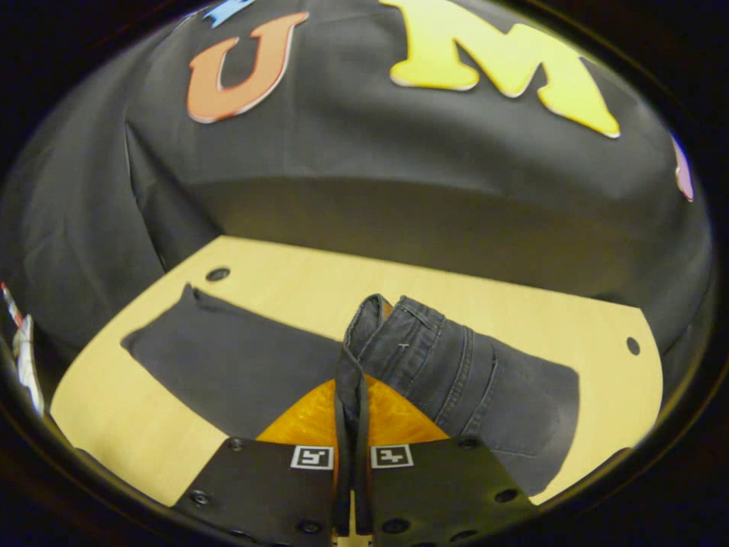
real distance the point at x=421, y=298 to the point at x=308, y=377: 19.9 cm.
the point at x=421, y=298 or the point at x=344, y=429 farther away: The point at x=421, y=298.
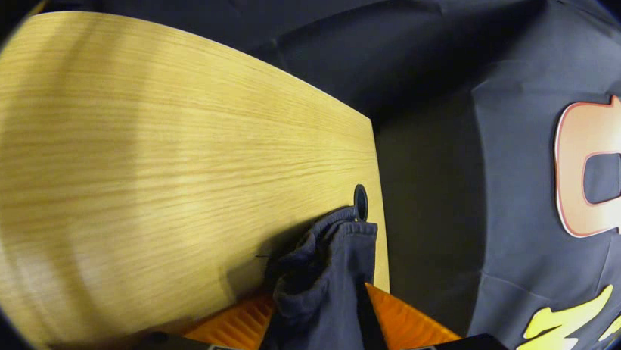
real distance the point at x=406, y=301 to the point at x=458, y=44: 57.2 cm.
the point at x=498, y=92 or the point at x=380, y=75 farther away: The point at x=380, y=75.
